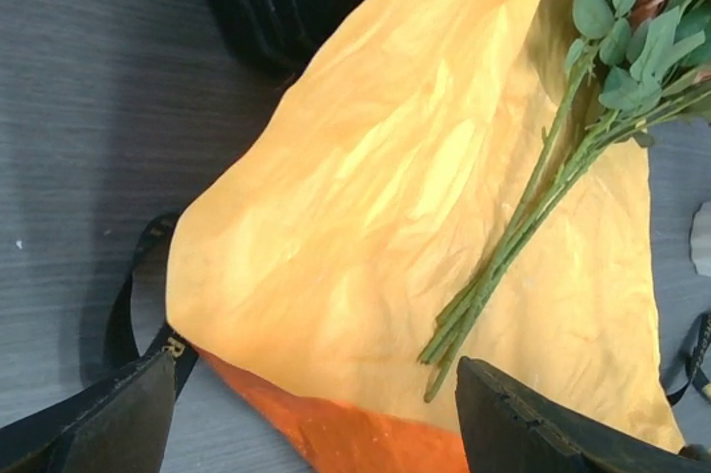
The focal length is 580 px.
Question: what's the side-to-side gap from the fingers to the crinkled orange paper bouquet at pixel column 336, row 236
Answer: 10 mm right

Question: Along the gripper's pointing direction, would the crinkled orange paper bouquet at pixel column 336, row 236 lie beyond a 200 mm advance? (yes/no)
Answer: no

